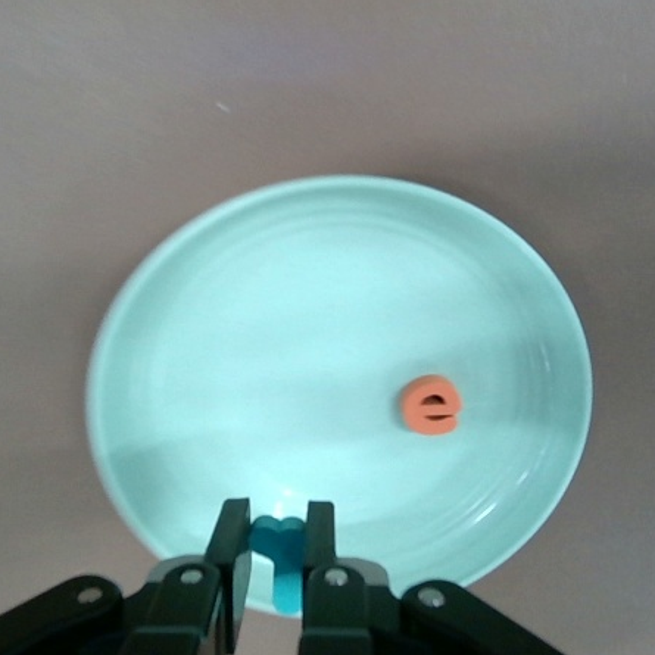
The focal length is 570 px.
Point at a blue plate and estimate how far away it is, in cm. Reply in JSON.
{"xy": [258, 352], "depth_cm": 23.8}
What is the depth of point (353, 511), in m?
0.266
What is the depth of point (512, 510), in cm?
25.1
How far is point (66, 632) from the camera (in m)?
0.100
